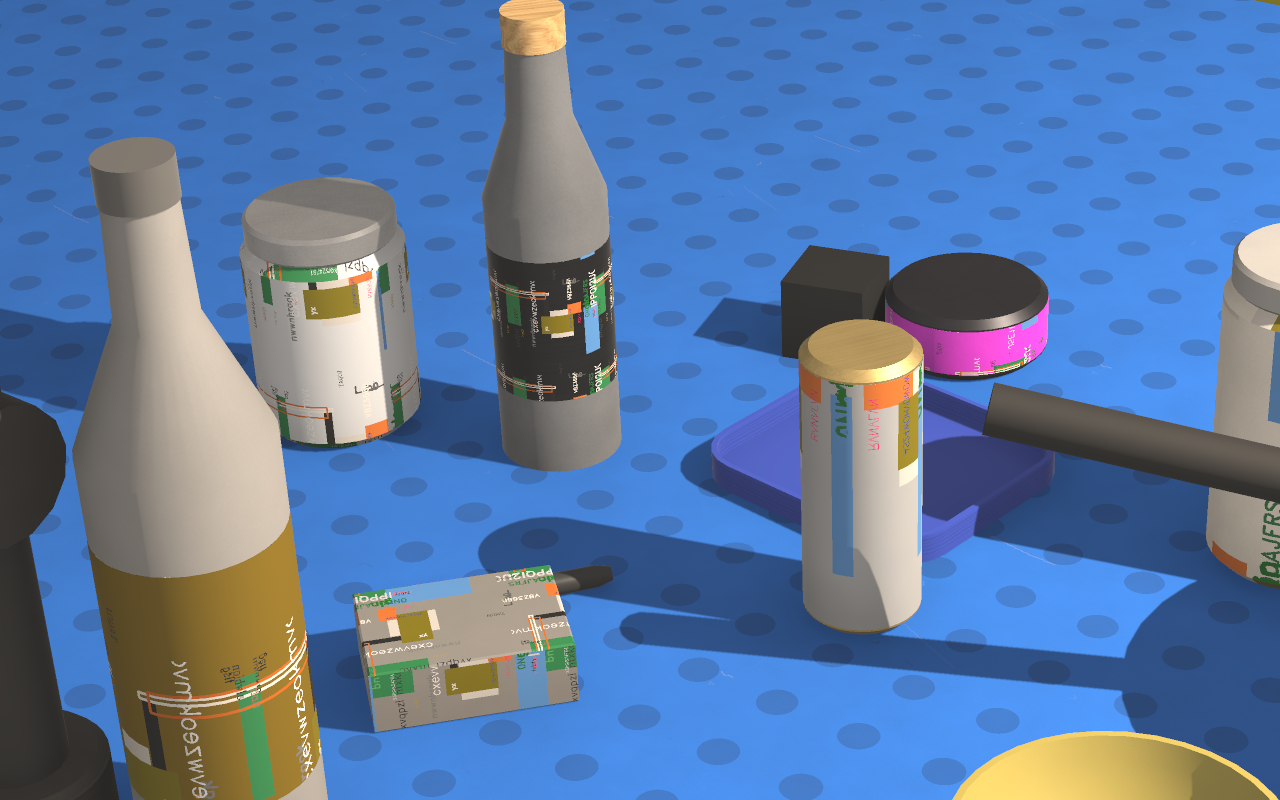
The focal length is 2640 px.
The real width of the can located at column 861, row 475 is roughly 2.0 in.
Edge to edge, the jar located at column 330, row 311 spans 3.2 in.
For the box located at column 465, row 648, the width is 3.5 in.
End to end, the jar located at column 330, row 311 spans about 5.3 in.
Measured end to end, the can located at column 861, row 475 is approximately 5.5 in.
